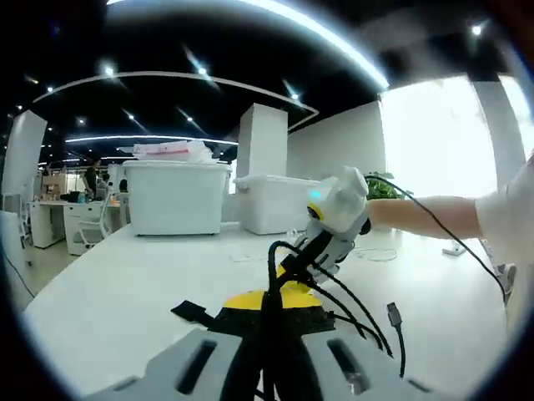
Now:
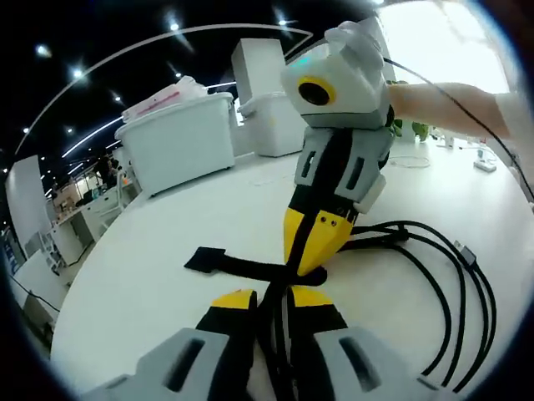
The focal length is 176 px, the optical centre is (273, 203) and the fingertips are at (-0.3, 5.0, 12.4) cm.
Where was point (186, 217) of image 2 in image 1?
[171, 271]
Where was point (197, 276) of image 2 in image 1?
[180, 321]
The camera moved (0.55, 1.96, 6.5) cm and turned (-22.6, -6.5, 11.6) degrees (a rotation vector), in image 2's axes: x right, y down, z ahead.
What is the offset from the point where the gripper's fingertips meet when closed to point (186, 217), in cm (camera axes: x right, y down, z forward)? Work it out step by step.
In image 1: (171, 271)
Lens distortion: too large to triangulate
Depth ~ 29.4 cm
Right of the camera ~ -15.9 cm
Down from the camera ~ 2.5 cm
Offset = (right, down, depth) - fingertips = (-15.9, 2.5, 29.4) - (-0.3, 5.0, 12.4) = (-15.6, -2.5, 17.0) cm
Between the fingers? no
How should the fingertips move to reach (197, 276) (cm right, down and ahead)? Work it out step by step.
In image 1: (180, 321)
Lens distortion: too large to triangulate
Depth ~ 15.6 cm
Right of the camera ~ -7.7 cm
Down from the camera ~ 7.3 cm
Offset = (right, down, depth) - fingertips = (-7.7, 7.3, 15.6) - (-0.3, 5.0, 12.4) = (-7.4, 2.3, 3.2) cm
Between the fingers? no
